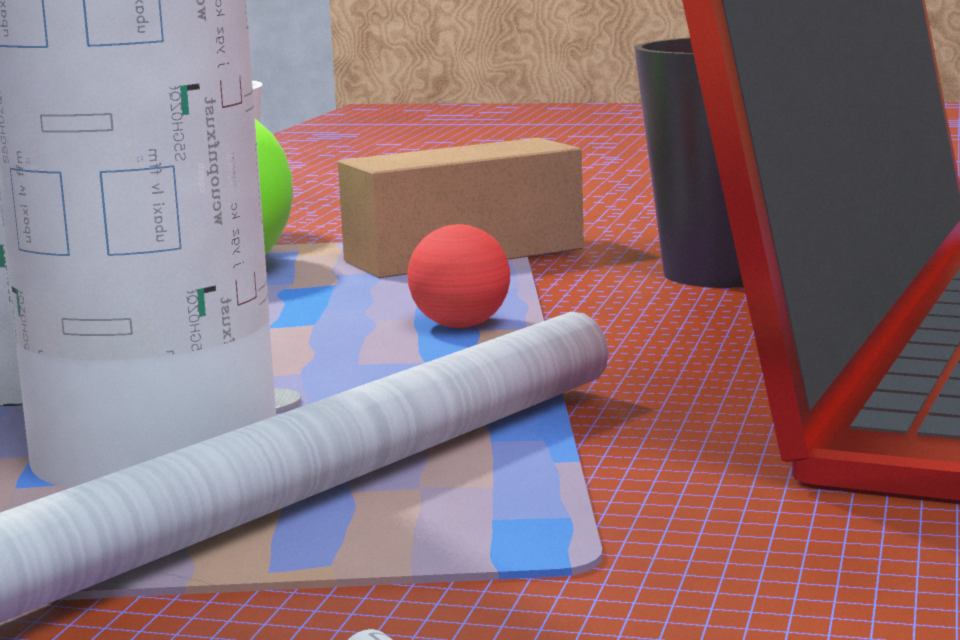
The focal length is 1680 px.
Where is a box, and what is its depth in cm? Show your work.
Location: (461, 190)
Edge pixels: (341, 221), (582, 194)
Size in the image = √((582 - 341)² + (221 - 194)²) = 243 px
True size ≈ 11.1 cm
Depth = focal length × true size / size in the image = 1680 × 11.1 / 243 = 76.7 cm
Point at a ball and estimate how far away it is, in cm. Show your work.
Location: (458, 276)
Edge pixels: (407, 276), (509, 276)
Size in the image = 509 - 407 = 102 px
True size ≈ 3.9 cm
Depth = focal length × true size / size in the image = 1680 × 3.9 / 102 = 64.2 cm
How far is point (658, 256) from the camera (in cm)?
76.8
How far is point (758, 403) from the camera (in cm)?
55.0
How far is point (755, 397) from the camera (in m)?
0.56
